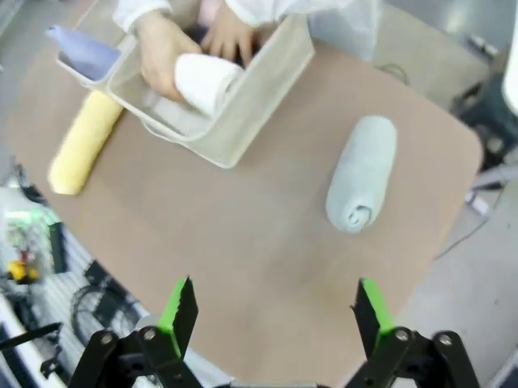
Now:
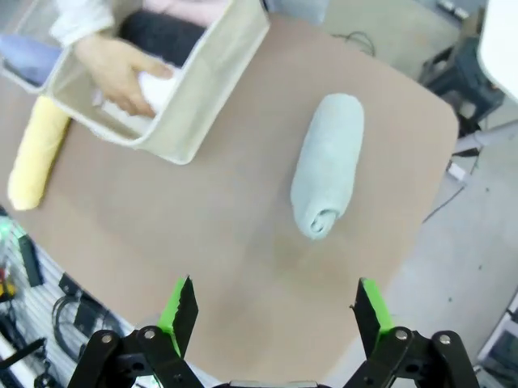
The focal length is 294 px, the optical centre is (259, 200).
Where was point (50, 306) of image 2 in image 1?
[71, 294]
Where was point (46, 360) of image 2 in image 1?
[58, 345]
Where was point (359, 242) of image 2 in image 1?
[383, 255]
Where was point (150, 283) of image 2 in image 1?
[181, 277]
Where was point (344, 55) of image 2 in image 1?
[381, 82]
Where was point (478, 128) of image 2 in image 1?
[503, 162]
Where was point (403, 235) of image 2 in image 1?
[424, 252]
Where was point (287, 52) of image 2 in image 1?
[330, 75]
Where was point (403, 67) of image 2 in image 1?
[434, 100]
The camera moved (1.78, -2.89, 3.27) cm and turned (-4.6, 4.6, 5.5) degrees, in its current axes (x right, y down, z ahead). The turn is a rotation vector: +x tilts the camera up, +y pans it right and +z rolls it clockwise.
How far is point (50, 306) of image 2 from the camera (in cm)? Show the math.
Same point in image 1: (71, 294)
Lens distortion: too large to triangulate
Depth ≈ 64.5 cm
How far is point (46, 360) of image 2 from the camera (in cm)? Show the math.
Same point in image 1: (58, 345)
Lens distortion: too large to triangulate
Depth ≈ 58.7 cm
